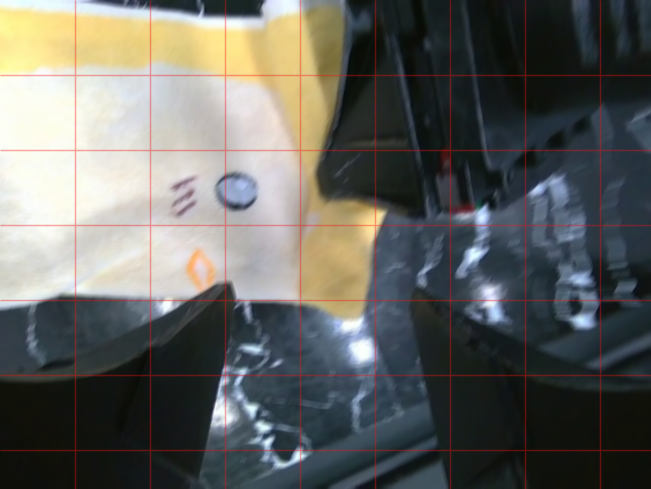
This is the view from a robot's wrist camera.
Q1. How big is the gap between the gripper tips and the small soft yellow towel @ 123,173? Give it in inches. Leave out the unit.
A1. 4.7

